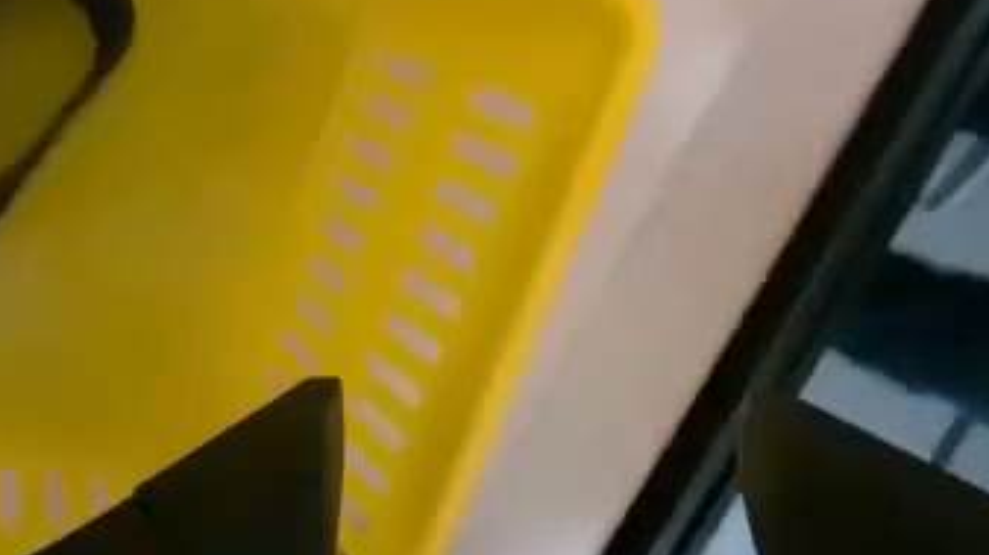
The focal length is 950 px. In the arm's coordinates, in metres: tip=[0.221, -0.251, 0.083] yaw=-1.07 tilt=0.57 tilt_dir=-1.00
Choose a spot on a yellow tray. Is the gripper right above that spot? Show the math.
Yellow tray: at (303, 207)
Spot straight below the gripper: (253, 241)
Offset right in the picture ≈ 0.010 m
Offset up in the picture ≈ 0.006 m
Picture right, in the arm's axes = (cos(yaw), sin(yaw)) = (cos(-1.07), sin(-1.07)) = (0.480, -0.877)
Picture up, in the arm's axes = (-sin(yaw), cos(yaw)) = (0.877, 0.480)
Move = offset right × picture right + offset up × picture up = 0.010 × (0.480, -0.877) + 0.006 × (0.877, 0.480) = (0.010, -0.006) m
New position = tip + move = (0.221, -0.251) + (0.010, -0.006) = (0.231, -0.257) m
Length of the move = √(0.010² + (-0.006)²) = 0.012 m
Lined up (within 0.02 m)? 0.012 < 0.02, so yes
